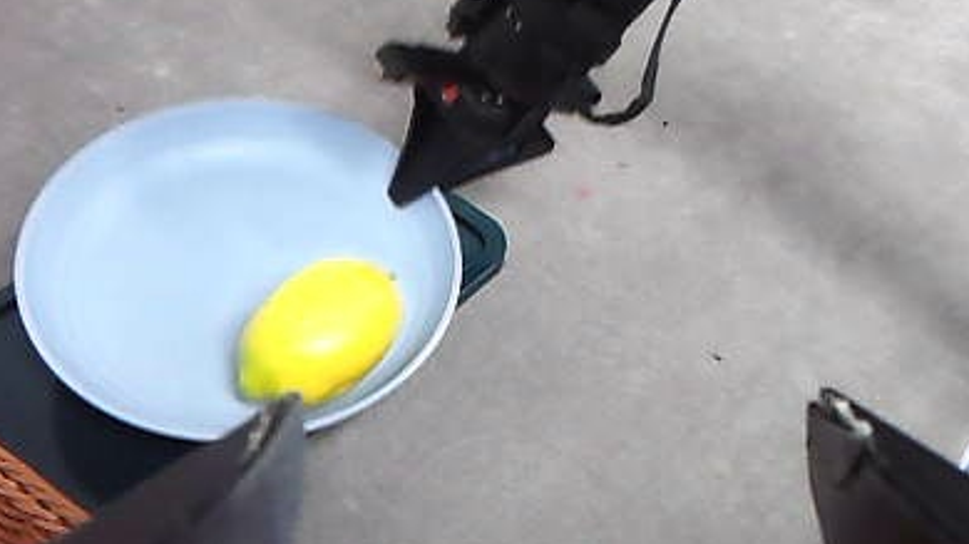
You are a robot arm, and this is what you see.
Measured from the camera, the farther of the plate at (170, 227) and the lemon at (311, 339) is the plate.
